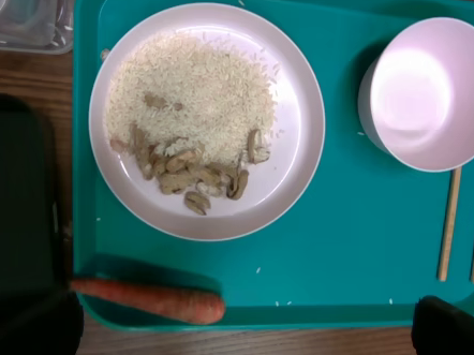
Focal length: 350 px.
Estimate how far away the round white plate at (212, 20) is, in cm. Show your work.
Actual size ≈ 18.5 cm
Opposite edges: (89, 121), (324, 121)
Size in pixels = 324 − 89 = 235 px
Distance from the camera = focal length × actual size / size in pixels = 350 × 18.5 / 235 = 27.6 cm
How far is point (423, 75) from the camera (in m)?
0.309
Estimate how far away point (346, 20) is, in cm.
29.8
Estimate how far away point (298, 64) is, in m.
0.281
